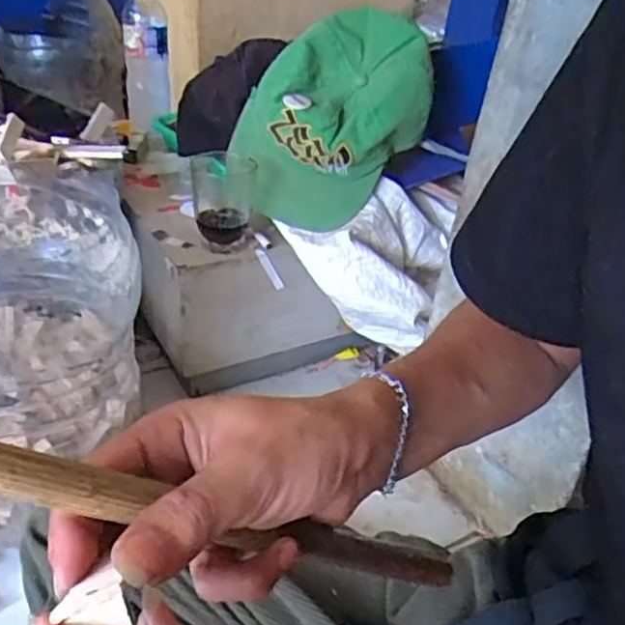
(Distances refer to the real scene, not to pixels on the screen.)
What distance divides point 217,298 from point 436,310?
0.807 feet

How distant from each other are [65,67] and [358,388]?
1.106 meters

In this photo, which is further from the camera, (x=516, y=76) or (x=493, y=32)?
(x=493, y=32)

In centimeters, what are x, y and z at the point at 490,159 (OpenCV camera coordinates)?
(16.1, -13.8, 59.9)

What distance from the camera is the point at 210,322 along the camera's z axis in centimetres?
76.7

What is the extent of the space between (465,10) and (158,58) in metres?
0.534

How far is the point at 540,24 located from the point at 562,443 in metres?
0.354

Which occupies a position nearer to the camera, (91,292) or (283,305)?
(91,292)

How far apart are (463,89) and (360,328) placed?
630 millimetres

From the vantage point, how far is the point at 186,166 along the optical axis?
2.945 ft

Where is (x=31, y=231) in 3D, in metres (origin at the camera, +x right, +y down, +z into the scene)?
(-0.293, -0.084, 0.682)

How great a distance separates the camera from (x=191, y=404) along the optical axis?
273 mm

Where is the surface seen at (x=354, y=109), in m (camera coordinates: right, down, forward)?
(0.046, -0.224, 0.728)

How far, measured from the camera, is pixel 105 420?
0.611 m

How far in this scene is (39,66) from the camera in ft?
3.813

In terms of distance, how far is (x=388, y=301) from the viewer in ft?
2.445

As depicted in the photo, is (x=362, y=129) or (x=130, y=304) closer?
(x=130, y=304)

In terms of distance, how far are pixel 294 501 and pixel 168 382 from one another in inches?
25.91

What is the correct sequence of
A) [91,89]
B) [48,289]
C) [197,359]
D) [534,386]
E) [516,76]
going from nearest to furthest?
[534,386]
[516,76]
[48,289]
[197,359]
[91,89]

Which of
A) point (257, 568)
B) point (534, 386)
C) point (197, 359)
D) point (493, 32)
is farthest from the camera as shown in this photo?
point (493, 32)

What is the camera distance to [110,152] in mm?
741

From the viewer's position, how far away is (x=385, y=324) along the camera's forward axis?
2.508ft

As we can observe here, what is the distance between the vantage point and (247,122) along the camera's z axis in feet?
2.535
